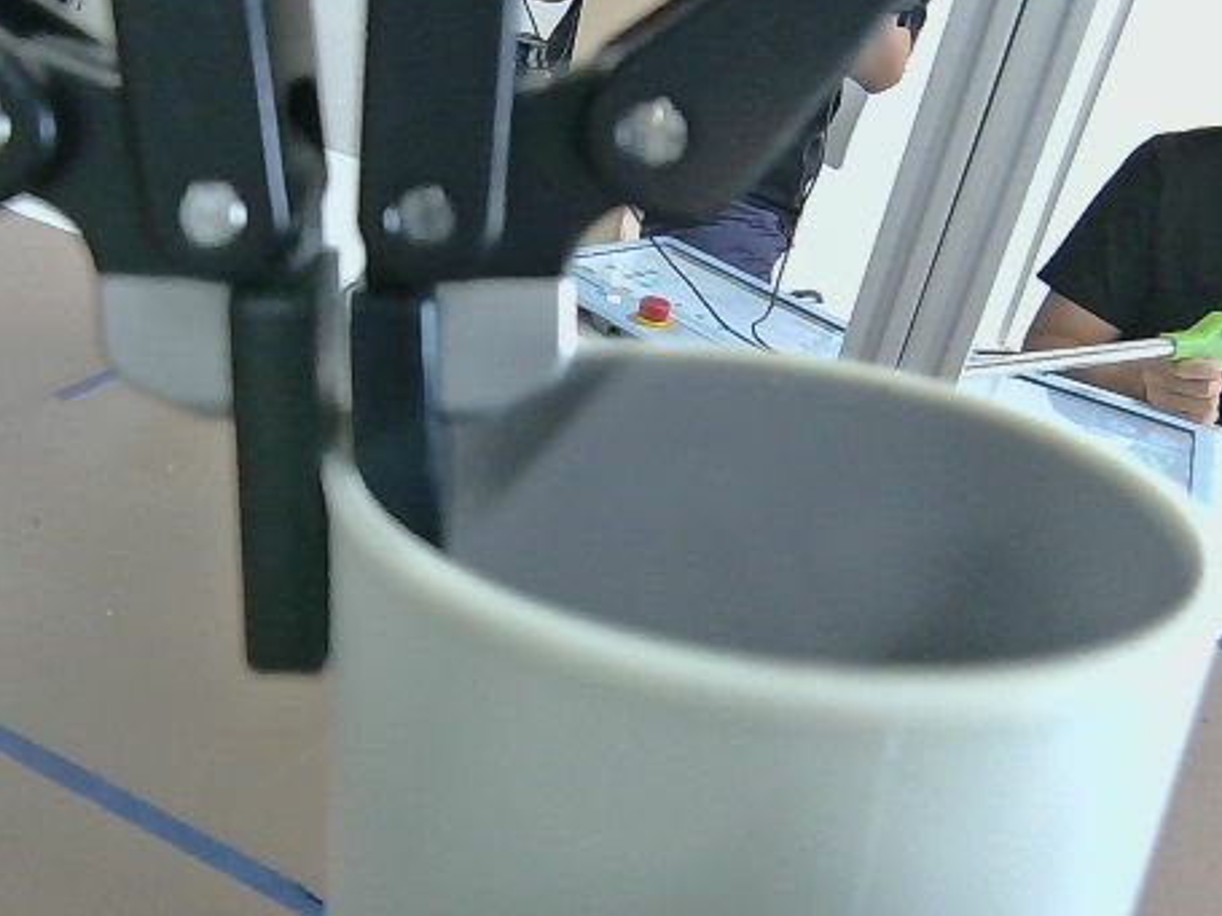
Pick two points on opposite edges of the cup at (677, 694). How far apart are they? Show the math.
Real span ≈ 7.6 cm
Endpoints: (334, 694), (1199, 694)
Span in the image = 1199 - 334 = 865 px
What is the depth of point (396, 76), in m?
0.102
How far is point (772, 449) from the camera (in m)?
0.160
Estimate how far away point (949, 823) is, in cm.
9.1
